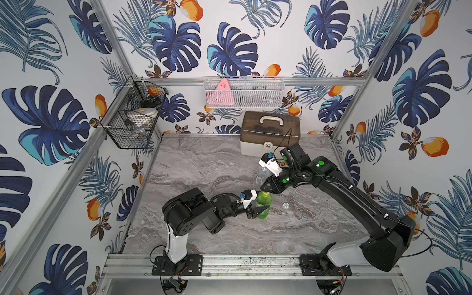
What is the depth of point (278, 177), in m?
0.650
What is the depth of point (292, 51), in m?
0.858
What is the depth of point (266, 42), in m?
0.820
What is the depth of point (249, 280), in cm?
73.1
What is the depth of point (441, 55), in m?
0.609
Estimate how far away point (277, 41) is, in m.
0.818
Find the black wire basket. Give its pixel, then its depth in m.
(130, 121), 0.841 m
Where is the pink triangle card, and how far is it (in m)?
(222, 95), 0.914 m
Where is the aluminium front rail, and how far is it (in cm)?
(252, 265), 77.2 cm
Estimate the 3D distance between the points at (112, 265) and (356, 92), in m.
1.445
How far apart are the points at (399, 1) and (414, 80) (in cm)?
32.0
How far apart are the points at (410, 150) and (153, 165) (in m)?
1.253
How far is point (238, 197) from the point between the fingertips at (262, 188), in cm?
11.1
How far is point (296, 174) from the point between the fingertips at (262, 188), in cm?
20.8
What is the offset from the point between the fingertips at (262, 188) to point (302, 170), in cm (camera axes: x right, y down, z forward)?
9.2, -8.7, -19.1
